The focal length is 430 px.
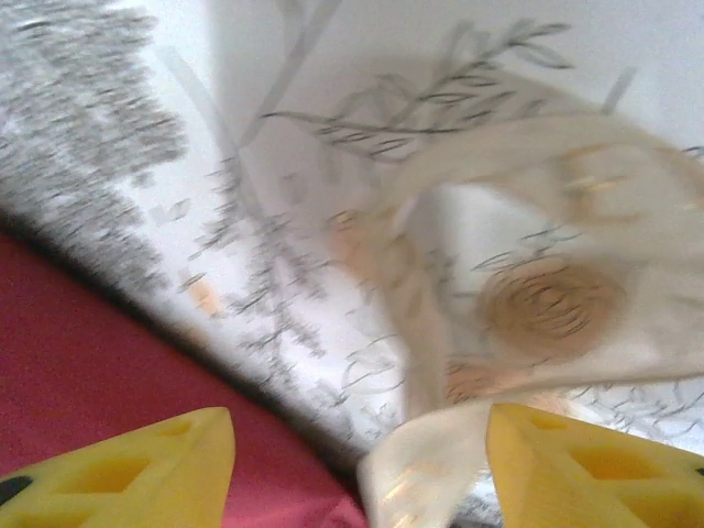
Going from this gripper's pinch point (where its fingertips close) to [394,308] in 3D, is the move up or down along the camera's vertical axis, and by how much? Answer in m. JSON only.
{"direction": "up", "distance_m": 0.025}

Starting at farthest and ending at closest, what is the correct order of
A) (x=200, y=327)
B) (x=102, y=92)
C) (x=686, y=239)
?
(x=200, y=327) → (x=102, y=92) → (x=686, y=239)

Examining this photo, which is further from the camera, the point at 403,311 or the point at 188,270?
the point at 188,270

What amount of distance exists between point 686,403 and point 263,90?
10.4 centimetres

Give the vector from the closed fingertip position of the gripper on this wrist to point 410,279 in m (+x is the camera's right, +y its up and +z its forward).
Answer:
(0.011, 0.032, 0.001)

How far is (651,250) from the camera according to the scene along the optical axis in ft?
0.225

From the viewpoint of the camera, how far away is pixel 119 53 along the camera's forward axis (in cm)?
8.6

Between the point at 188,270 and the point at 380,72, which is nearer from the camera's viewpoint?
the point at 380,72

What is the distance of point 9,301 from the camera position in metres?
0.130

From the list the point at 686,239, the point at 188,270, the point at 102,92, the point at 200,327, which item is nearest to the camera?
the point at 686,239

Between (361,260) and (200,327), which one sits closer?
(361,260)

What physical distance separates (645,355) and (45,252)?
0.194 m

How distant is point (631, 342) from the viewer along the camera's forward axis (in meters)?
0.082

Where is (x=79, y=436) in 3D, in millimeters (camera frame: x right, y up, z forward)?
(-77, -48, 119)

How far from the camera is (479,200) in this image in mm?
75

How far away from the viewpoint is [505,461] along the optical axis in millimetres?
84

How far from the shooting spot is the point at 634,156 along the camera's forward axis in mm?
61

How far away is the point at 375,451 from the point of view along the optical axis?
157 millimetres

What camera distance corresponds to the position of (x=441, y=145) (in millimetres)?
72

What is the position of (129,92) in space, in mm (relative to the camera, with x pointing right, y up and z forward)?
(-49, 37, 92)

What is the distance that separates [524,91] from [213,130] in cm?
6.1

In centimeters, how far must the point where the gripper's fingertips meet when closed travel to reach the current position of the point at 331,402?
5.7

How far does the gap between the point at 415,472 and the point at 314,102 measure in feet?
0.396

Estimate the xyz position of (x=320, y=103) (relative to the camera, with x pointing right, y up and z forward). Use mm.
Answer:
(-6, 28, 76)

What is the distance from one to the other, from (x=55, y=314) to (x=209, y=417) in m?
0.085

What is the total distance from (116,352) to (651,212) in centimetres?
14.8

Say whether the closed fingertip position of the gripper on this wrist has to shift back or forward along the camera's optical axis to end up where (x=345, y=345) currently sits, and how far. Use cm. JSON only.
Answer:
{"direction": "forward", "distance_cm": 2.9}
